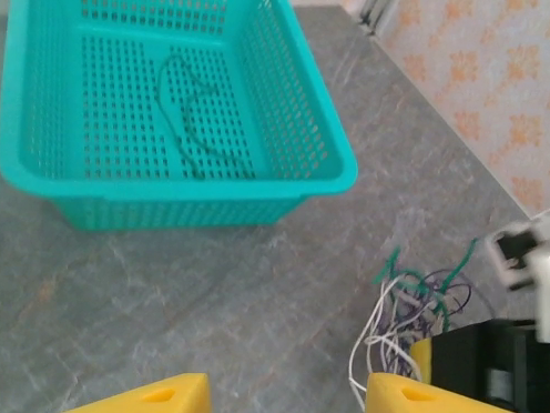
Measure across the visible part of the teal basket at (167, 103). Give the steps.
Actual span ≈ 26.1 cm
Edge pixels: (1, 97), (328, 97)
Apparent span = 328 − 1 = 327 px
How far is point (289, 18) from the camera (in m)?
0.461
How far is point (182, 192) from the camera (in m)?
0.298
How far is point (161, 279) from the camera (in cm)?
37.2
